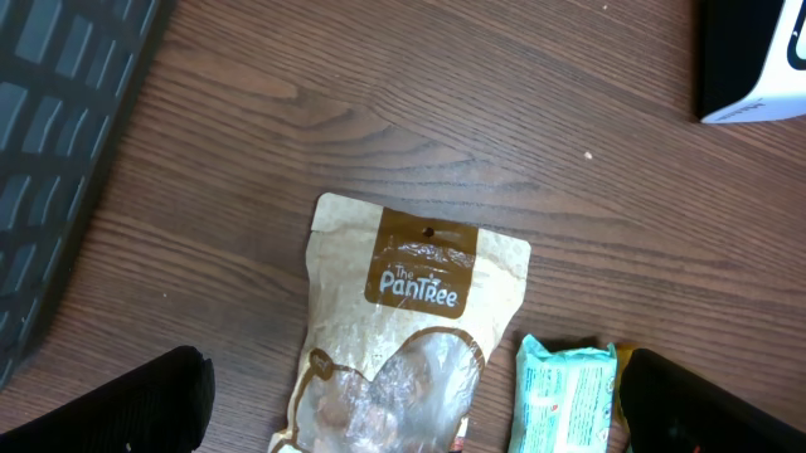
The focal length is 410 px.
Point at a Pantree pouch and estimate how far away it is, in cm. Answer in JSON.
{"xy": [418, 278], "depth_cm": 27.0}
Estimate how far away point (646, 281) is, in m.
0.324
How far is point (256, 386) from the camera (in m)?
0.291
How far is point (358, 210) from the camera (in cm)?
28.1
